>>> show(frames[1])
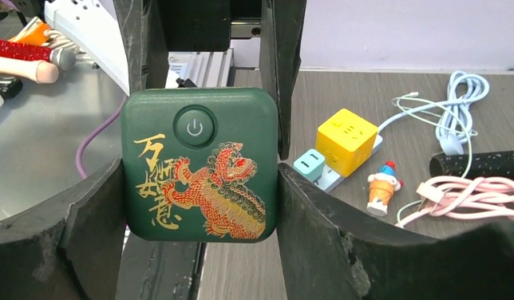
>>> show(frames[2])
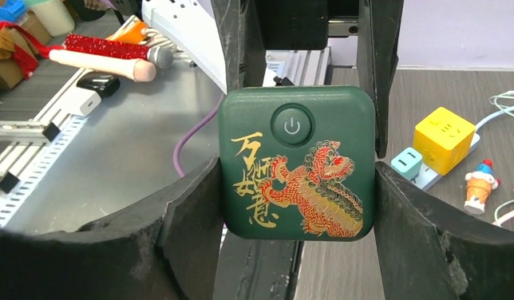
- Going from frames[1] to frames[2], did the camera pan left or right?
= left
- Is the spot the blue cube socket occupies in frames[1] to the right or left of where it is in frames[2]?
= left
